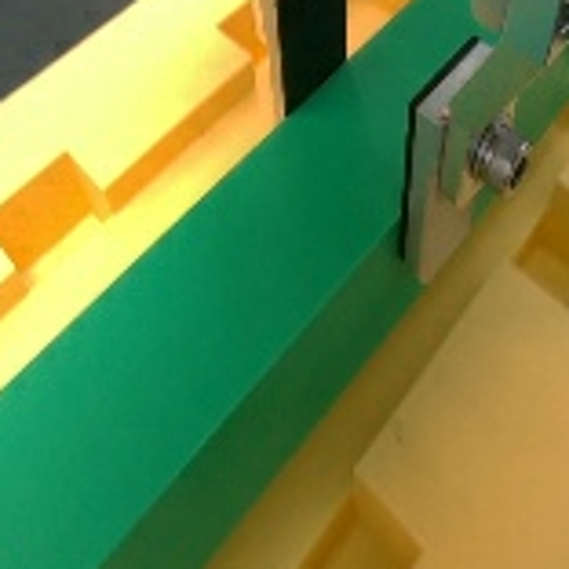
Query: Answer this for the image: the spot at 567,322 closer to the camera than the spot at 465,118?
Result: No
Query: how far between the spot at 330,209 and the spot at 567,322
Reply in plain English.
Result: About 79mm.
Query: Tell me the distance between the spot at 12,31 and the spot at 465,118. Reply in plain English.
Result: 311mm
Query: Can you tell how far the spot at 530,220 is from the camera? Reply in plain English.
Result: About 189mm.
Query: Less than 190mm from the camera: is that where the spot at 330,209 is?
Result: Yes
